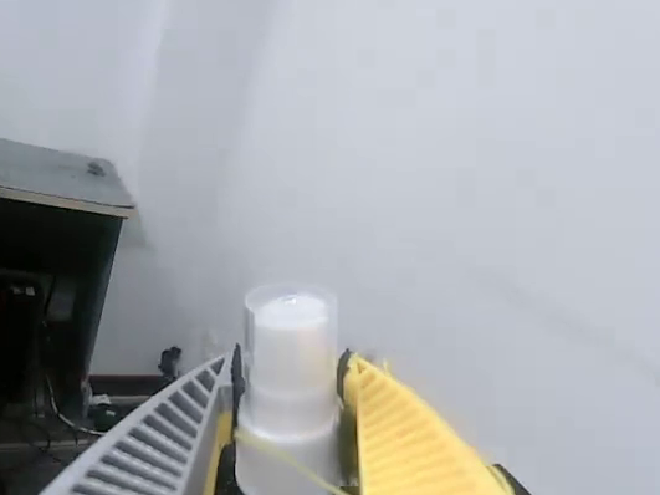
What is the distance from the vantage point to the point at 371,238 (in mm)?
800

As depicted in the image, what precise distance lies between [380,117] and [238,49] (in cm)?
47.2

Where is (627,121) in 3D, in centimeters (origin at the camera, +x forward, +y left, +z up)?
(51.5, -26.1, 11.1)

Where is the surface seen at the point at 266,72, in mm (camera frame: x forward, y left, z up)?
(1018, 114, 313)

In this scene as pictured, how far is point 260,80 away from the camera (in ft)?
3.39

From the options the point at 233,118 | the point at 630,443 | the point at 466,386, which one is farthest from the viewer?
the point at 233,118

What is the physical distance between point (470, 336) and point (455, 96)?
0.28 meters

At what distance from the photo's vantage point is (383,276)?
2.560 feet

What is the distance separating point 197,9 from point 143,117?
0.26 meters

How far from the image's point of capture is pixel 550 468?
0.57m

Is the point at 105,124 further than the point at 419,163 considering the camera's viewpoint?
Yes

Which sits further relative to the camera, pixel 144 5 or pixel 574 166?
pixel 144 5

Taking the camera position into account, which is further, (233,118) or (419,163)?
(233,118)

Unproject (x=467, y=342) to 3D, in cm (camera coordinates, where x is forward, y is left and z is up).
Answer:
(66.1, -15.9, -11.0)

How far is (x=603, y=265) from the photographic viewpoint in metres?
0.53

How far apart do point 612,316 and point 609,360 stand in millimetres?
40

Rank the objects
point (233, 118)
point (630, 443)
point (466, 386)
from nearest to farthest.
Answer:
point (630, 443) → point (466, 386) → point (233, 118)

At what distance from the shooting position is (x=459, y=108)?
676mm

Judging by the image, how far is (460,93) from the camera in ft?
2.21

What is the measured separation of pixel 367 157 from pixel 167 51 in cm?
59.1

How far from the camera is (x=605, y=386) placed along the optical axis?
0.53 m

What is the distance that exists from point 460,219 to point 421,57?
215 mm

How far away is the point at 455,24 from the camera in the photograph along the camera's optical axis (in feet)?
2.23
